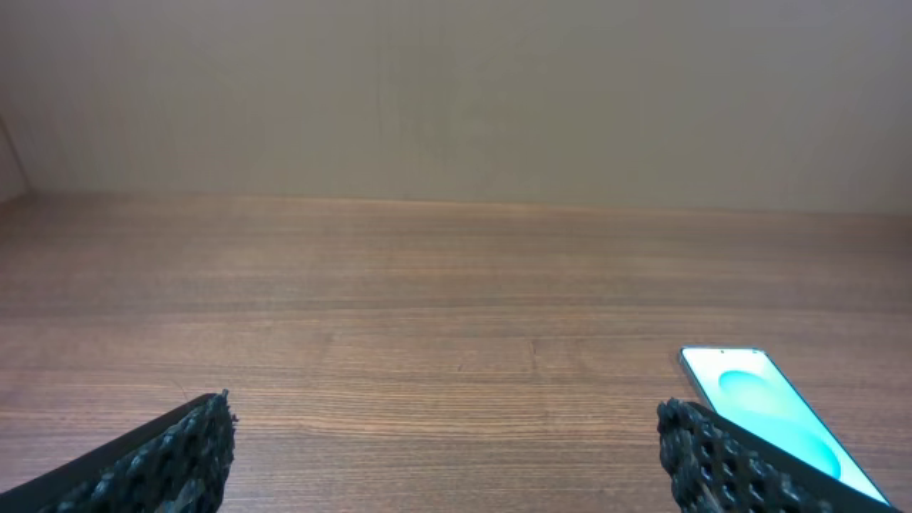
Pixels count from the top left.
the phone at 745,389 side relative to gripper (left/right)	Right.
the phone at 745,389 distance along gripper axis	190 mm.
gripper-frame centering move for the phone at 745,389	Right 212 mm; down 163 mm.
